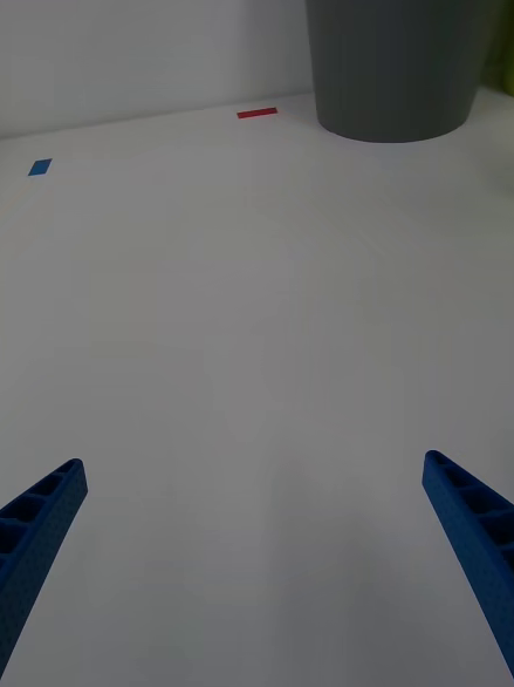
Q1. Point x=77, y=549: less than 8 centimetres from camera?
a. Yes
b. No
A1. b

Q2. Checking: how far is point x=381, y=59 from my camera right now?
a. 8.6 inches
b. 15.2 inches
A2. b

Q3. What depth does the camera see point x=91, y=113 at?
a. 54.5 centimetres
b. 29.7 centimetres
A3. a

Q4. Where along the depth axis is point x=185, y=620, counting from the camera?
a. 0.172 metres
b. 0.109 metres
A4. a

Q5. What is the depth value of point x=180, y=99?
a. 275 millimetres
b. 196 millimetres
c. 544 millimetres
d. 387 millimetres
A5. c

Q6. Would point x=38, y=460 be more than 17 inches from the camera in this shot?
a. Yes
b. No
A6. b

